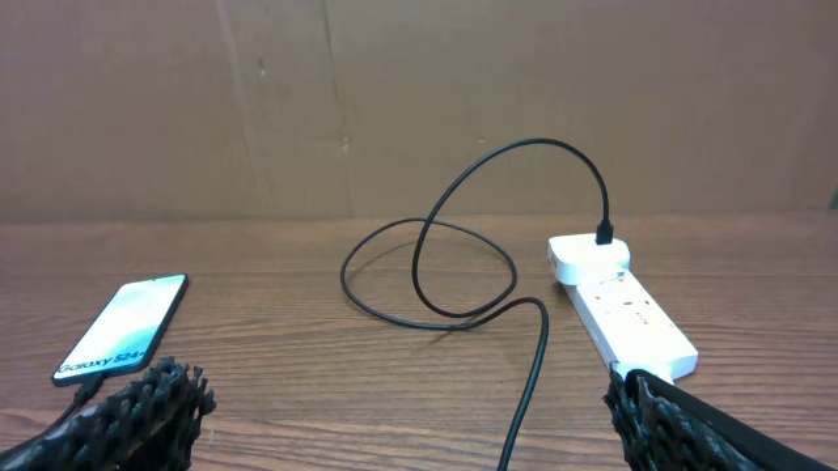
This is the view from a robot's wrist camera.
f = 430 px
- the phone located at (111, 352) lateral position vs fingertips (inches; count left as positive): 11
- the power strip located at (638, 339) distance (gripper tips) (inches): 12
